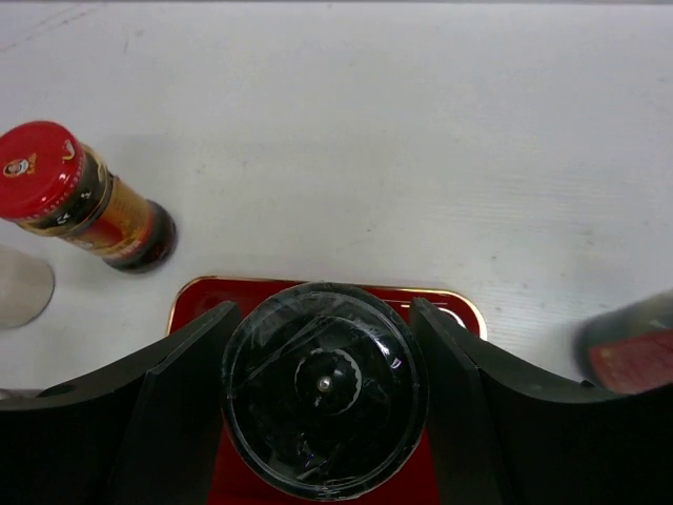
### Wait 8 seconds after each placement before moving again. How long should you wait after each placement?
8 seconds

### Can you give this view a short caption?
Round black object between gripper jaws

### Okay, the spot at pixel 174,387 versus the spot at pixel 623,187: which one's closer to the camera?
spot at pixel 174,387

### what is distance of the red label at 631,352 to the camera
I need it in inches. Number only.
9.0

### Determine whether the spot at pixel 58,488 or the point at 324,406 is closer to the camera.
spot at pixel 58,488

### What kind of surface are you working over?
It is a plain, pale white or light grey flat surface with a few faint marks.

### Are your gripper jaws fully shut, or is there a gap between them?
Open, with something between them

